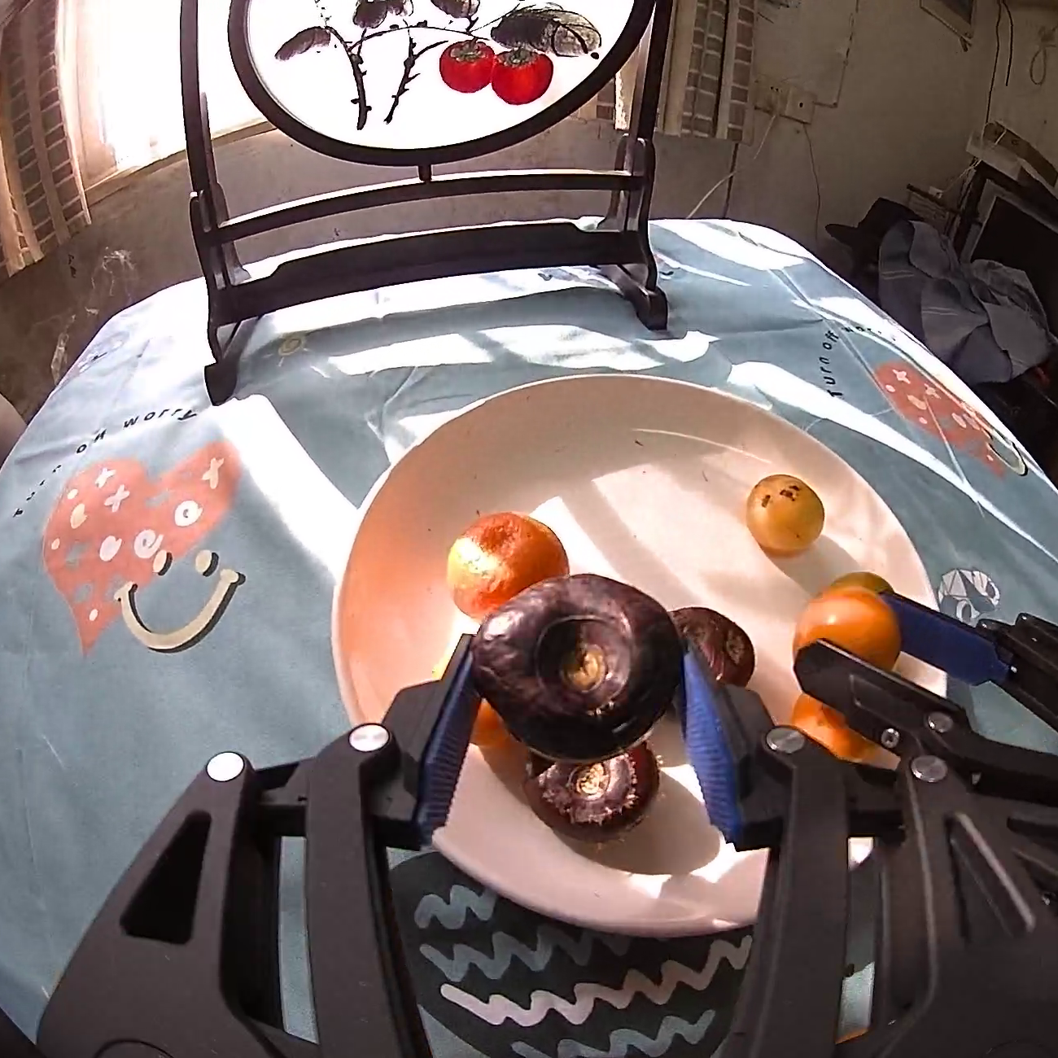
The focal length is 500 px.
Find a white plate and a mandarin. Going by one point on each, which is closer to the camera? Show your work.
White plate: at (617, 456), depth ≈ 26.2 cm
Mandarin: at (504, 562), depth ≈ 16.9 cm
Depths: 16.9 < 26.2
Answer: mandarin
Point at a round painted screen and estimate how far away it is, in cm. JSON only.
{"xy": [426, 102], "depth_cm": 25.1}
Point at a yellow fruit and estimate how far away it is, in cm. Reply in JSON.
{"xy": [785, 513], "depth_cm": 21.2}
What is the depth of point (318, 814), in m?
0.056
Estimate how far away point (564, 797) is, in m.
0.137
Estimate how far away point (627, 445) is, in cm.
26.5
